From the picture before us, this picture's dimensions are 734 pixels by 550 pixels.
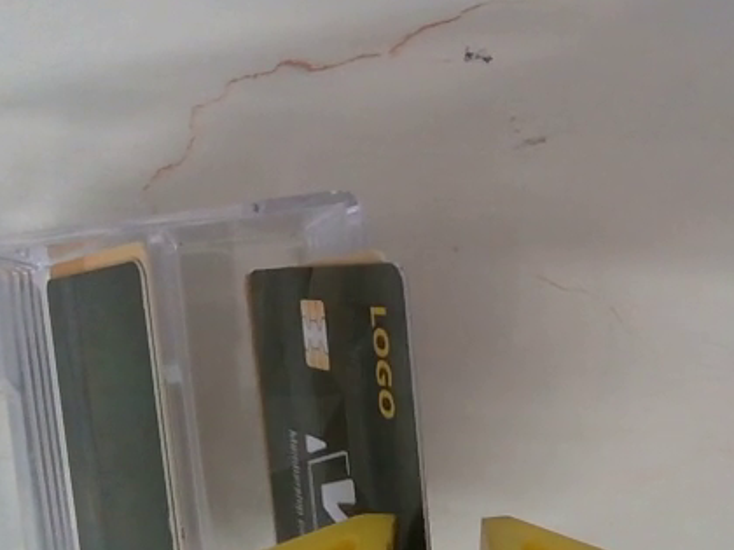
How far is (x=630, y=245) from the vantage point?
0.514ft

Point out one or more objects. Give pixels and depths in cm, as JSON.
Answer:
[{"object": "thin crack", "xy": [311, 60], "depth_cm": 16.6}, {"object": "black credit card", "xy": [334, 405], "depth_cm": 11.3}]

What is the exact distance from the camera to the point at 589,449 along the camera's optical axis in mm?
158

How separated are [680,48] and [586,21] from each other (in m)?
0.02

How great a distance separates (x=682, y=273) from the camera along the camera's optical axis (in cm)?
15.5

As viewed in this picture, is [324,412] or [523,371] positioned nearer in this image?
[324,412]

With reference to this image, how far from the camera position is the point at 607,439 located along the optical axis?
0.518 feet

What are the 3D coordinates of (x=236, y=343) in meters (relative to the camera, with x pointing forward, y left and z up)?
(0.164, 0.030, -0.016)

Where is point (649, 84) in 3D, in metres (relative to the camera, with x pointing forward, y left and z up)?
(0.156, -0.066, 0.044)

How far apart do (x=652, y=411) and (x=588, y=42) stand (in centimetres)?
8.8

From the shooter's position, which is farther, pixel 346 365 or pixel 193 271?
pixel 193 271

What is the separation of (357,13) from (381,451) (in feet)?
0.35

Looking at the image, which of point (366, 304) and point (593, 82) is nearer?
point (366, 304)

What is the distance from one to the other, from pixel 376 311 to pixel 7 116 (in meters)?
0.12

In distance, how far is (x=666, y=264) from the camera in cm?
15.6

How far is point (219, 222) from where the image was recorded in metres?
0.17

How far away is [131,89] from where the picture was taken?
172 millimetres

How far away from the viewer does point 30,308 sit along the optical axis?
0.18 meters
